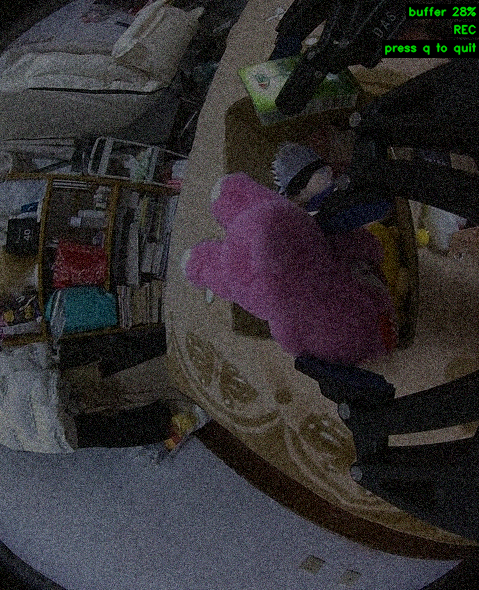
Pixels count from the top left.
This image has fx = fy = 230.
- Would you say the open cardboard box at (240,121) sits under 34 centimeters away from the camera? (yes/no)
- yes
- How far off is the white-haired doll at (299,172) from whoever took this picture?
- Approximately 19.8 centimeters.
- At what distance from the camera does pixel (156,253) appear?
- The camera is 103.1 centimeters from pixel (156,253).
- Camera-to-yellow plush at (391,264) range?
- It's roughly 13.1 centimeters from the lens.
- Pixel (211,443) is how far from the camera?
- 105.6 centimeters from the camera.
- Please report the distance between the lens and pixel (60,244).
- I'd say 69.8 centimeters.
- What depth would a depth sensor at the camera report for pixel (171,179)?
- 103.0 centimeters from the camera.
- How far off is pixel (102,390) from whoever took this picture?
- 79.1 centimeters or so.
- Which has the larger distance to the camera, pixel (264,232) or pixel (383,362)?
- Pixel (383,362), it's more distant.
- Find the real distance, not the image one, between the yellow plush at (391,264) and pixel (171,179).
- Around 117.3 centimeters.
